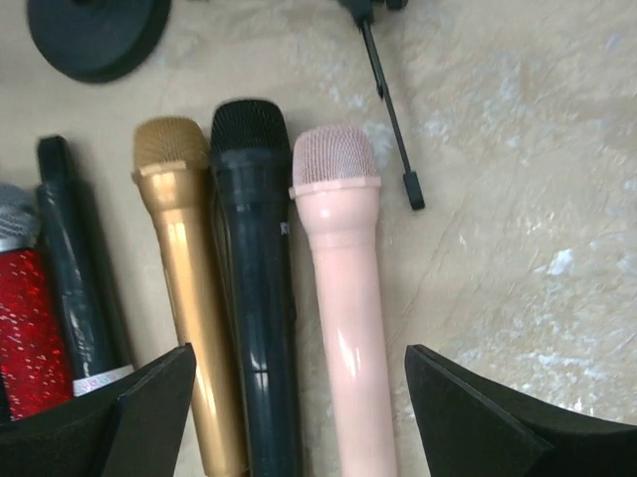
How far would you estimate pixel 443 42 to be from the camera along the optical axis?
247 mm

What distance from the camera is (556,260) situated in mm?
232

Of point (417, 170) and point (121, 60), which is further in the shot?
point (121, 60)

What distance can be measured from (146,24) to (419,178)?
20.1 cm

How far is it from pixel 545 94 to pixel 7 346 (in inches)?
14.17

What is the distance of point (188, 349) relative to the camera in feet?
0.435

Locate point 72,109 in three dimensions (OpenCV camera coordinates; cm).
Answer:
(-17.9, -9.3, 30.7)

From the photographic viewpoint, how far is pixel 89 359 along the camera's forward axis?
262 millimetres

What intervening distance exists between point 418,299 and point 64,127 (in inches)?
10.85

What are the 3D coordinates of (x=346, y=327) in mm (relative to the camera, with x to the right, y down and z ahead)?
(14, 46, 221)

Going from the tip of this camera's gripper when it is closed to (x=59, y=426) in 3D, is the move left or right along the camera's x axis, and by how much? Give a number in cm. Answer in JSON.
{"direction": "left", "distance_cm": 3.7}

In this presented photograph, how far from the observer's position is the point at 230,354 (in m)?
0.252

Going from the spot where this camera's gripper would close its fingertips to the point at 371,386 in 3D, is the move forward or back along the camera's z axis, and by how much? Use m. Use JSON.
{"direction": "forward", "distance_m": 0.077}

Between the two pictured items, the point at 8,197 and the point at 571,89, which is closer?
the point at 571,89

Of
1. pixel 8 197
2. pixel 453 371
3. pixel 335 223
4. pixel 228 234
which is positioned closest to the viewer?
pixel 453 371

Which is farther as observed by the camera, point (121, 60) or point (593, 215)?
point (121, 60)

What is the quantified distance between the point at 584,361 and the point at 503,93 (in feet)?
0.492

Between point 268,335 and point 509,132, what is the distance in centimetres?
17.2

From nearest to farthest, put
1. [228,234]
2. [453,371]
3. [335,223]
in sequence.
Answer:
[453,371] < [335,223] < [228,234]

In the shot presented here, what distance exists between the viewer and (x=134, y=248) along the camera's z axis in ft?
0.960

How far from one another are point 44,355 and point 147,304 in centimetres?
7.3

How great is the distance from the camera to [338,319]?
0.222 meters

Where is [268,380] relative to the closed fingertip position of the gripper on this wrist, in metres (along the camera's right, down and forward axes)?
(-0.022, 0.040, 0.090)

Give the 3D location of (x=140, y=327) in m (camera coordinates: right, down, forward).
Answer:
(-0.122, 0.061, 0.291)

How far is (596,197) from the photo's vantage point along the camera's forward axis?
22.8 cm

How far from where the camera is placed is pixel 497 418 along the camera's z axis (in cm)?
7.8

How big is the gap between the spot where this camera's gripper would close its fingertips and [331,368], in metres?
0.088
